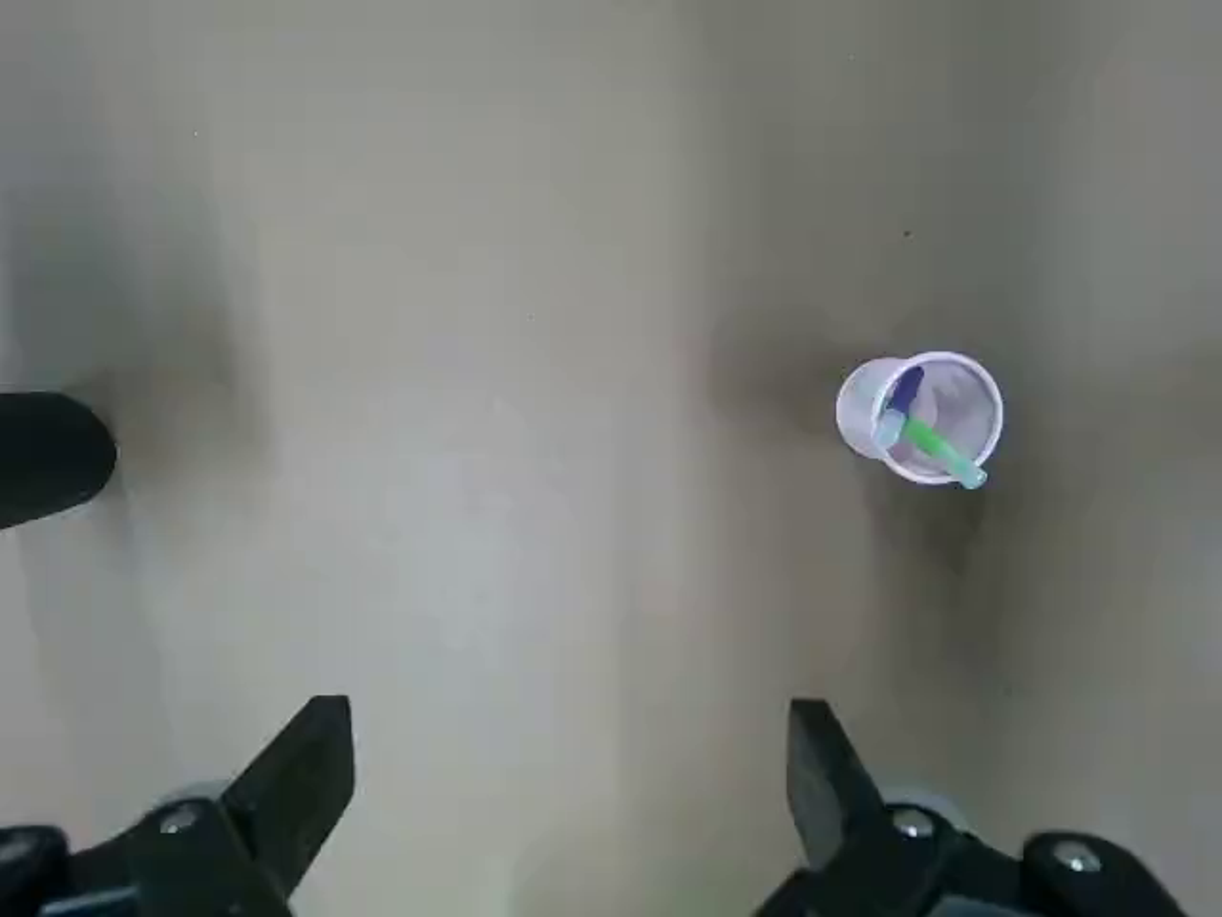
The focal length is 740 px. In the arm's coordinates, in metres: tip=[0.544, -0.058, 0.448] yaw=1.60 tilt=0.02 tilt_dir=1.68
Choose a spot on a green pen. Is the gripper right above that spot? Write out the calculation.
Green pen: pixel (936, 446)
Going straight down, the gripper lands at: (603, 462)
Gap right in the image ≈ 0.230 m
Gap up in the image ≈ 0.020 m
Image right, in the arm's axes = (cos(yaw), sin(yaw)) = (cos(1.60), sin(1.60)) = (-0.029, 1.000)
Image up, in the arm's axes = (-sin(yaw), cos(yaw)) = (-1.000, -0.029)
Move = gap right × image right + gap up × image up = 0.230 × (-0.029, 1.000) + 0.020 × (-1.000, -0.029) = (-0.027, 0.229) m
Goal = tip + move = (0.544, -0.058) + (-0.027, 0.229) = (0.517, 0.171) m
Length of the move = √((-0.027)² + 0.229²) = 0.231 m
Lined up (within 0.02 m)? 0.231 ≥ 0.02, so no
